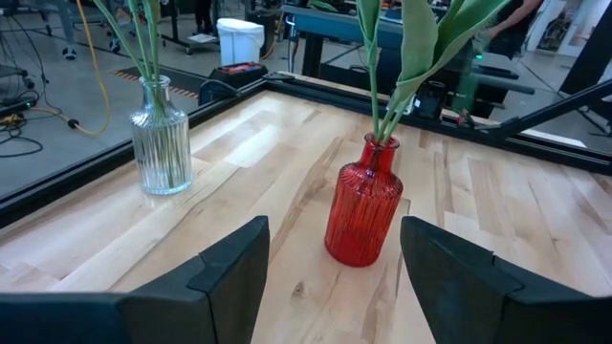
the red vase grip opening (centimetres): 5
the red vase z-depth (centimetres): 26
